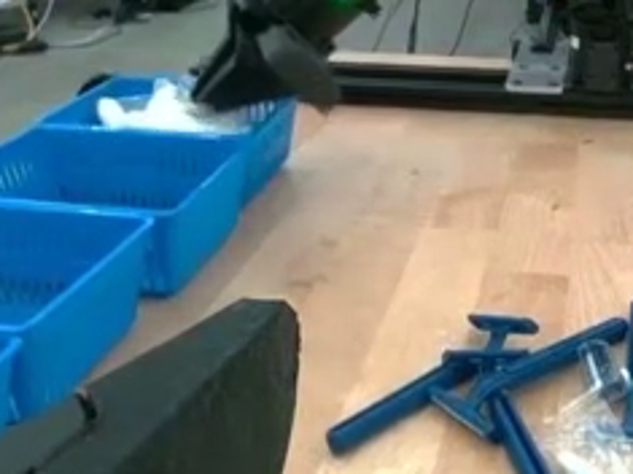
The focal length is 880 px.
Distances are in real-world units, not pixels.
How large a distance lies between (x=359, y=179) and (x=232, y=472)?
554mm

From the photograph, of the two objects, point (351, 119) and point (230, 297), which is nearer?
point (230, 297)

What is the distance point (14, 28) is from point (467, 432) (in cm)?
441.4

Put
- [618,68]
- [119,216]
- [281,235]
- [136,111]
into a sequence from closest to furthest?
[119,216], [281,235], [136,111], [618,68]

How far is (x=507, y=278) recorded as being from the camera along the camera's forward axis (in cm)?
49.2

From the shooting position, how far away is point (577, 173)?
61.3cm

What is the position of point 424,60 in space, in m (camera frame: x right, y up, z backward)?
(0.108, 0.175, -0.853)

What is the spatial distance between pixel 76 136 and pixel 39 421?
53.6 cm

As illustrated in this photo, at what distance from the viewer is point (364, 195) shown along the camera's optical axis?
2.002 ft

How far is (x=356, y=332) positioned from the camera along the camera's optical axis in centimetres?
45.6

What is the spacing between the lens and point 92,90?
65.3cm

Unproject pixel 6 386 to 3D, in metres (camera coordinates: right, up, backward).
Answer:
(-0.117, -0.057, -0.369)

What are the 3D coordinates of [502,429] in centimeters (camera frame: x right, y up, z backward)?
(7.9, -8.1, -36.6)

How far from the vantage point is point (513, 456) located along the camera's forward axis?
35.0cm

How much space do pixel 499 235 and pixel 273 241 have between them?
0.462 ft

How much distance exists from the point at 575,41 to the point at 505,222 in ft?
0.93

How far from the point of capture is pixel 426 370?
421 mm

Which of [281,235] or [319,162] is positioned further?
[319,162]

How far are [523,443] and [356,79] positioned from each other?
20.83 inches

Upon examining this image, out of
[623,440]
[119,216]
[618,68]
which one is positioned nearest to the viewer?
[623,440]

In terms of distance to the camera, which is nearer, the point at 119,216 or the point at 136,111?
the point at 119,216

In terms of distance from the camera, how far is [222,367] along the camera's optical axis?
0.08 metres

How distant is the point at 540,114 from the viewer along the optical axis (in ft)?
2.40
